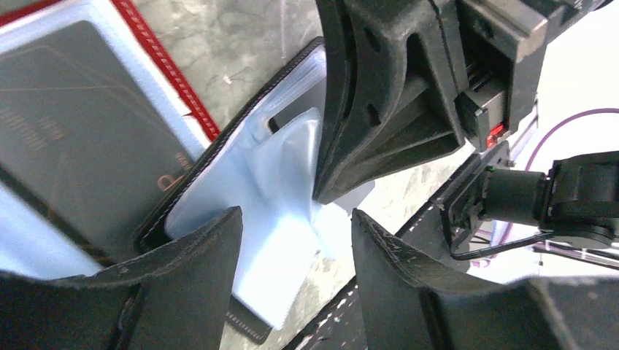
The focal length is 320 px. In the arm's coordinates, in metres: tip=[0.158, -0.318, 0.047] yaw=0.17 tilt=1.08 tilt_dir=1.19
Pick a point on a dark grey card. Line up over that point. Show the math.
Dark grey card: pixel (93, 156)
Going straight down, the gripper lands at: (266, 208)
Error right in the picture ≈ -0.076 m
Error up in the picture ≈ 0.025 m
Picture right, in the arm's axes = (cos(yaw), sin(yaw)) = (cos(0.17), sin(0.17)) = (0.986, 0.169)
Picture up, in the arm's axes = (-sin(yaw), cos(yaw)) = (-0.169, 0.986)
Move = error right × picture right + error up × picture up = -0.076 × (0.986, 0.169) + 0.025 × (-0.169, 0.986) = (-0.079, 0.012) m
Target = tip + move = (0.158, -0.318) + (-0.079, 0.012) = (0.079, -0.306) m
Length of the move = √((-0.079)² + 0.012²) = 0.080 m
Lined up before moving (within 0.02 m)? 0.080 ≥ 0.02, so no
